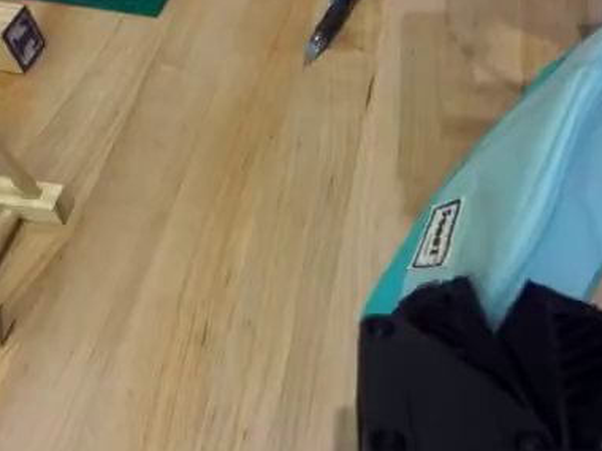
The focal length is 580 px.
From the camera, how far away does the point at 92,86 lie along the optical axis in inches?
14.28

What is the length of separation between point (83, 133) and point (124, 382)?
154 millimetres

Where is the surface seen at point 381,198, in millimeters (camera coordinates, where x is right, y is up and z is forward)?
(43, 14, 304)

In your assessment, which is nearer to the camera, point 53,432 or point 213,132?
point 53,432

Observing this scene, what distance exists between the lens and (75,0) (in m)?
0.407

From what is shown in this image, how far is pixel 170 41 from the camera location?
0.381 metres

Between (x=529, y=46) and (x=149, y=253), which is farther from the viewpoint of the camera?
(x=529, y=46)

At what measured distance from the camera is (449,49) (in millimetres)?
363

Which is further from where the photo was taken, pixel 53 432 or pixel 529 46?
pixel 529 46

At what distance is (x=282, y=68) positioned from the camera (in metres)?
0.362

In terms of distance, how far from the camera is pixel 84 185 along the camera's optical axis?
321 mm

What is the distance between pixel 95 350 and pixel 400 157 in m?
0.182

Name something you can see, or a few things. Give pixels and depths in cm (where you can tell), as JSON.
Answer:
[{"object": "bag", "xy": [560, 197]}, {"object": "small wooden cube", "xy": [7, 30], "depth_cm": 35.2}]

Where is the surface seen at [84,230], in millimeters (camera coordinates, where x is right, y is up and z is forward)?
(-110, -3, 305)

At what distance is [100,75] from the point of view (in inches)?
14.47

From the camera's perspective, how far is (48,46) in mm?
385

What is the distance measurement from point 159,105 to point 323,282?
0.506 feet

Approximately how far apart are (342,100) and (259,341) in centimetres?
15.6
